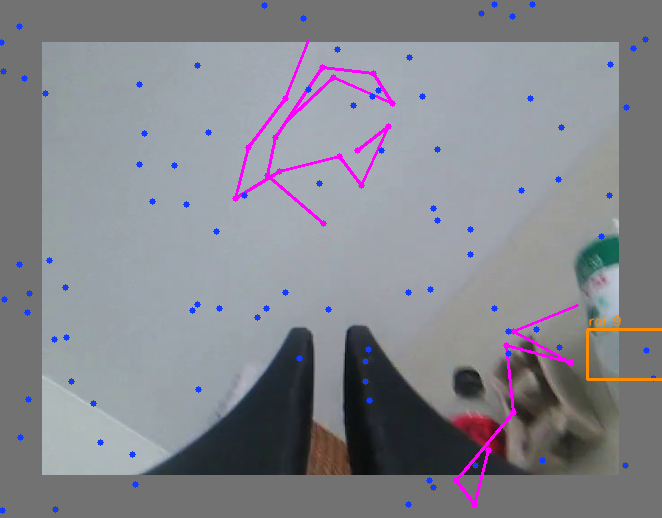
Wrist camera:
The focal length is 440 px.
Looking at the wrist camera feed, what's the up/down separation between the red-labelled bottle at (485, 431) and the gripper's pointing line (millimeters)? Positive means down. +233
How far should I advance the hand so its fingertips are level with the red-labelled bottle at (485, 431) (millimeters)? 219
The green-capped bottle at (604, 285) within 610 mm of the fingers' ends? Yes
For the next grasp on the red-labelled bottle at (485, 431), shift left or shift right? right
